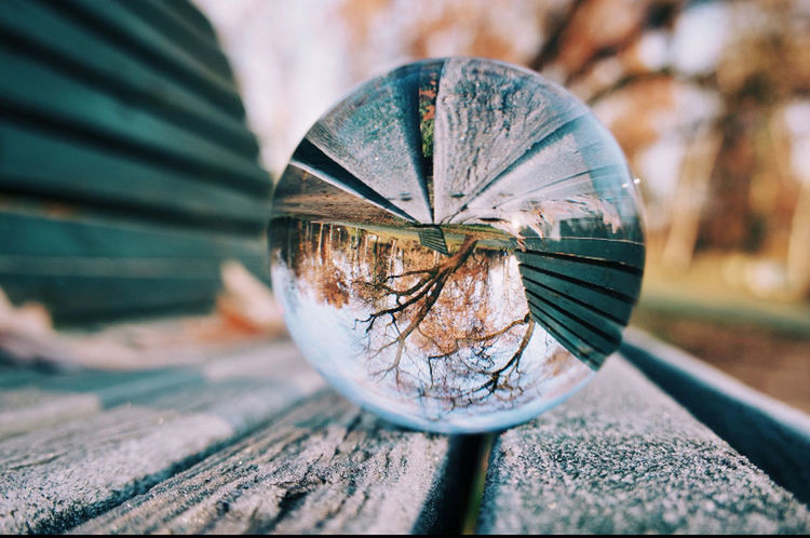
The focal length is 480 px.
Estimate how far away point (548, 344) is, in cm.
10.3
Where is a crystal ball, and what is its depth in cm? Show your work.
Position in the image: (456, 246)
Edge pixels: (313, 363), (598, 123)
Apparent size = sqrt((598 - 313)^2 + (363 - 123)^2) = 373 px
True size: about 8.1 cm
Distance = focal length * true size / apparent size = 480 * 8.1 / 373 = 10.4 cm
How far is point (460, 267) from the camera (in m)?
0.098
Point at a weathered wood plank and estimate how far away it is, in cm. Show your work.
Position in the image: (298, 479)
Edge pixels: (78, 527), (447, 453)
Apparent size = sqrt((447 - 78)^2 + (527 - 453)^2) = 376 px
True size: about 7.3 cm
Distance = focal length * true size / apparent size = 480 * 7.3 / 376 = 9.3 cm
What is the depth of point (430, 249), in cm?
9.9
